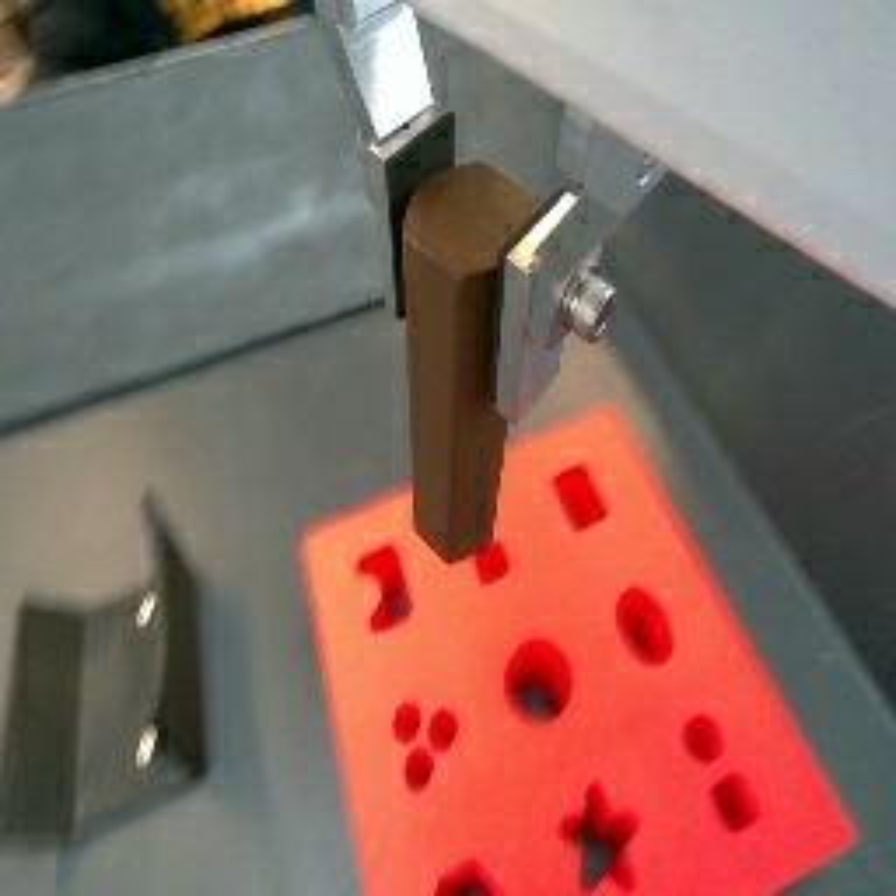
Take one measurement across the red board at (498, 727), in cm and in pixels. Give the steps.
True span ≈ 22.9 cm
Endpoints: (347, 790), (739, 629)
Apparent span = √((739 − 347)² + (790 − 629)²) = 424 px
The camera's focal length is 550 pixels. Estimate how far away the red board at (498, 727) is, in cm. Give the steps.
Distance from the camera = focal length × true span / apparent span = 550 × 22.9 / 424 = 29.7 cm
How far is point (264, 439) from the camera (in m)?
0.467
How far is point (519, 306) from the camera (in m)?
0.116
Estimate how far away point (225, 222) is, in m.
0.504
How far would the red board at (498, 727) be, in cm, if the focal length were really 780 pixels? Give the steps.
Distance from the camera = focal length × true span / apparent span = 780 × 22.9 / 424 = 42.1 cm
